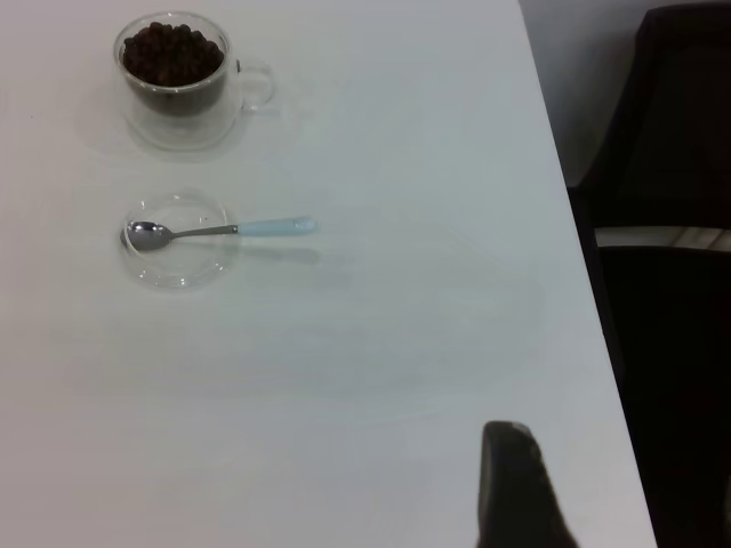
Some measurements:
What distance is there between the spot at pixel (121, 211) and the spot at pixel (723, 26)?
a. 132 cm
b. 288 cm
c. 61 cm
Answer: c
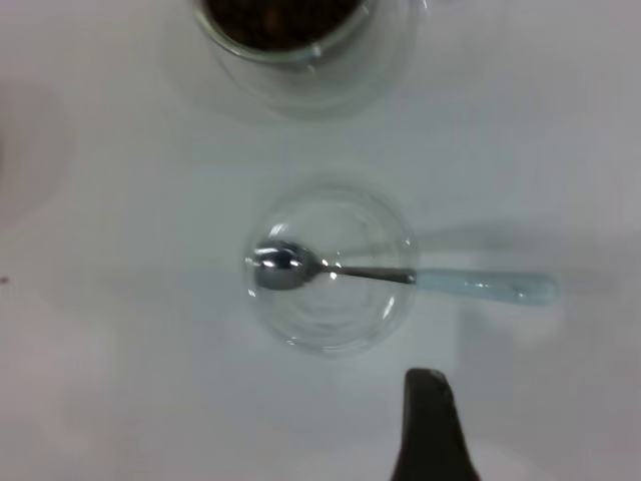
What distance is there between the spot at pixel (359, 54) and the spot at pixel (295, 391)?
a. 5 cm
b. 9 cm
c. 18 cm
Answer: c
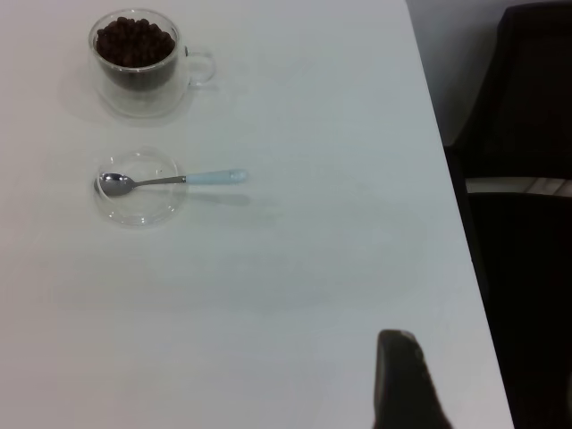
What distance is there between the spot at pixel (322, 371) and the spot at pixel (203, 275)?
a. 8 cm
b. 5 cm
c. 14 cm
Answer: c
